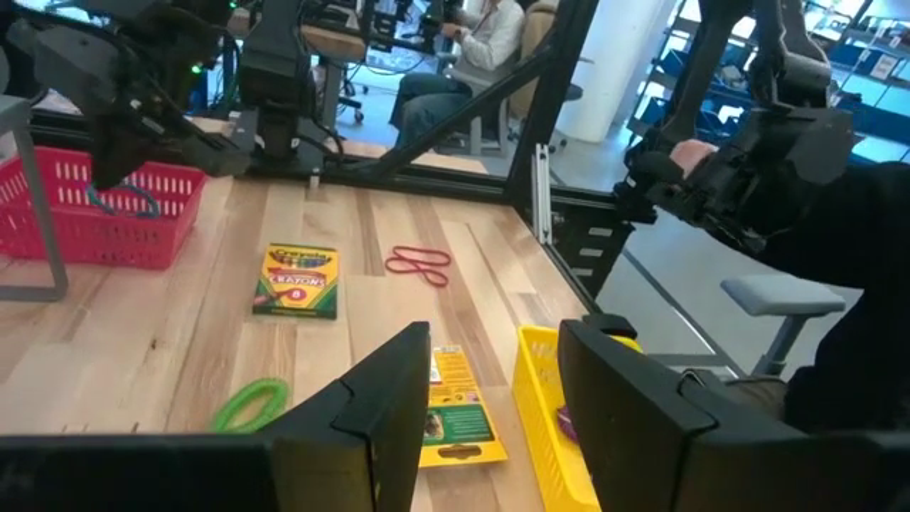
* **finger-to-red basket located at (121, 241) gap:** 40.3 cm
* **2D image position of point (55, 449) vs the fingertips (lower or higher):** lower
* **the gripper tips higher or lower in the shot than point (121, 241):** lower
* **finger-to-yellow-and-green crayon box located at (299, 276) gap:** 36.6 cm
